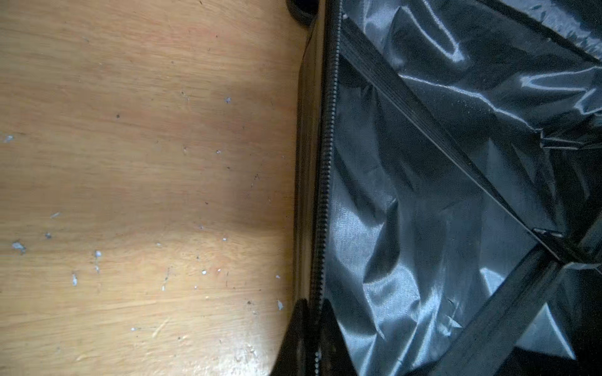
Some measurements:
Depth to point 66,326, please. 12.6 cm
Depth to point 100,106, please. 14.3 cm
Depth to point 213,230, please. 15.8 cm
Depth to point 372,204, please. 20.3 cm
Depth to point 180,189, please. 15.4 cm
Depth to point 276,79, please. 18.9 cm
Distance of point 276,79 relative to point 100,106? 12.9 cm
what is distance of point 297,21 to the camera 20.2 cm
